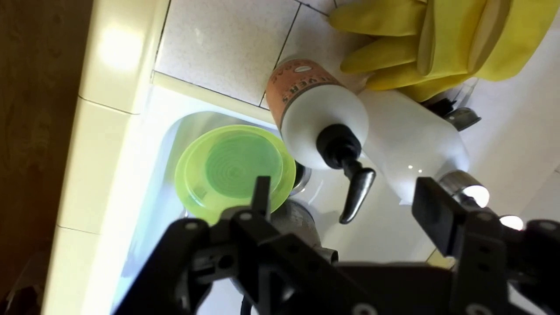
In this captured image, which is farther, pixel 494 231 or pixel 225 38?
pixel 225 38

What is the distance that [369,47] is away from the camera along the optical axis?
30.8 centimetres

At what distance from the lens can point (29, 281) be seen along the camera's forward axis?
116.8 cm

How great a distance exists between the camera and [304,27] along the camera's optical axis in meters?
0.31

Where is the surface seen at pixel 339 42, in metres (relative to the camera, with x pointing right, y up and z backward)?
(0.058, 0.118, -0.325)

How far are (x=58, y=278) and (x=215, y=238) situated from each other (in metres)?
0.38

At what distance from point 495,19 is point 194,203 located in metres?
0.45

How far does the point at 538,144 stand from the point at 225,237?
1.602 feet

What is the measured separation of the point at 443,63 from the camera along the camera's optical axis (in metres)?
0.31

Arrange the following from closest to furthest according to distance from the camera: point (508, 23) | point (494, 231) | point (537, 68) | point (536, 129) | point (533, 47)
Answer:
1. point (494, 231)
2. point (508, 23)
3. point (533, 47)
4. point (537, 68)
5. point (536, 129)

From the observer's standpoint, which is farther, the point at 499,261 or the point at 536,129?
the point at 536,129

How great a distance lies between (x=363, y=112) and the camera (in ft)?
0.79

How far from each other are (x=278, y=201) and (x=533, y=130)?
0.37 m

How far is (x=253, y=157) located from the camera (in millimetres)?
510

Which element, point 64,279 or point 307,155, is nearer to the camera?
point 307,155

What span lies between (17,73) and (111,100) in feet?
3.60

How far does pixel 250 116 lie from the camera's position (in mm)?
352

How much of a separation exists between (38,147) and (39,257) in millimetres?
435

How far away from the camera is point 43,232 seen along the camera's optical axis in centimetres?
137.2

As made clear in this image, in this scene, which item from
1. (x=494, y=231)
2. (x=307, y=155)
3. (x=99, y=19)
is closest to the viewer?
(x=494, y=231)

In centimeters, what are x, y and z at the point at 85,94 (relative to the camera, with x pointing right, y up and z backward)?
(-18.2, 5.9, -29.6)

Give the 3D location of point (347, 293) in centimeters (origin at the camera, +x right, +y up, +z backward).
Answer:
(1.5, -3.1, -7.3)

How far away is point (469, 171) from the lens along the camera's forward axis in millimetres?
440
